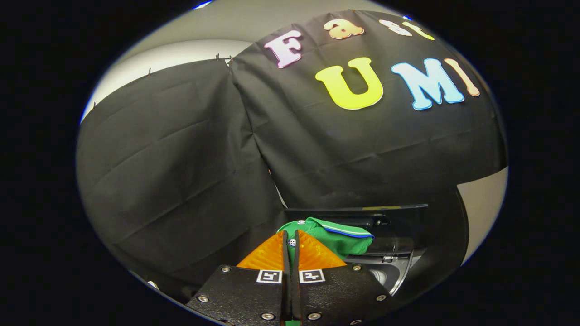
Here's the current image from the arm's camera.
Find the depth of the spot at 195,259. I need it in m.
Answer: 0.491 meters
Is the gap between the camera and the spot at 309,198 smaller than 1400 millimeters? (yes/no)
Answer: yes
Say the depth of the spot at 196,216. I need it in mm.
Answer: 578 millimeters
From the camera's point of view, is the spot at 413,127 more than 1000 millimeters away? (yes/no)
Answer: no
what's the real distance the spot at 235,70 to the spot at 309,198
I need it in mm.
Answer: 1170 millimeters
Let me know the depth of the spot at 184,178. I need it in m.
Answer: 0.570 meters
